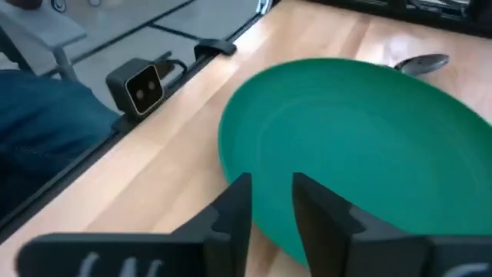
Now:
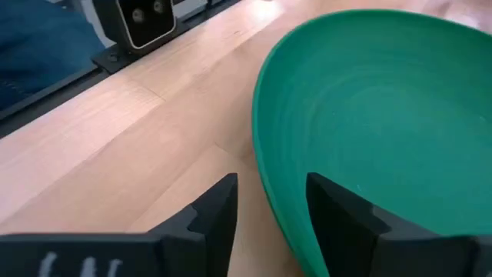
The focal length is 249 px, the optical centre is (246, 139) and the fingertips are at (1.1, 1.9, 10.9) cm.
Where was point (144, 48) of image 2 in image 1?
[145, 113]
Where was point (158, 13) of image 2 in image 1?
[152, 89]
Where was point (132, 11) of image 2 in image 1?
[136, 92]
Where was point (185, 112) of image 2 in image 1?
[179, 151]
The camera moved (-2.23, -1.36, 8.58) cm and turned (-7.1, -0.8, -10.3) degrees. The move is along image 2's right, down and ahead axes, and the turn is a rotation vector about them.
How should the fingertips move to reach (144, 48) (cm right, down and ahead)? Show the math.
In image 1: (145, 113)
Lens distortion: small
Corrected for the turn = (145, 113) rotated by (7.1, 0.8, 10.3) degrees = (156, 64)
Disparity in y = 64 - 48 = 16 px
Pixels from centre = 64 - 139 = -75 px
Depth = (focal length · move down - pixels from centre · move ahead) / disparity = (249 · (-1.36) - (-75) · 8.58) / 16 = (-338.64 - (-643.5)) / 16 = 304.86 / 16 = 19.1 cm
Right of the camera ≈ -8.0 cm
Down from the camera ≈ -7.0 cm
Offset = (right, down, depth) - fingertips = (-8.0, -7.0, 19.1) - (1.1, 1.9, 10.9) = (-9.1, -8.9, 8.2) cm
Between the fingers? no
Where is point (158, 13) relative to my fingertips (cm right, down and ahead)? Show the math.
In image 1: (152, 89)
Lens distortion: small
Corrected for the turn = (152, 89) rotated by (7.1, 0.8, 10.3) degrees = (166, 40)
Disparity in y = 40 - 13 = 27 px
Pixels from centre = 40 - 139 = -99 px
Depth = (focal length · move down - pixels from centre · move ahead) / disparity = (249 · (-1.36) - (-99) · 8.58) / 27 = (-338.64 - (-849.42)) / 27 = 510.78 / 27 = 18.9 cm
Right of the camera = (x - centre x) · depth / focal length = (158 - 246) · 18.9 / 249 = -6.7 cm
Down from the camera = (y - centre y) · depth / focal length = (13 - 139) · 18.9 / 249 = -9.6 cm
Offset = (right, down, depth) - fingertips = (-6.7, -9.6, 18.9) - (1.1, 1.9, 10.9) = (-7.8, -11.5, 8.0) cm
Between the fingers? no
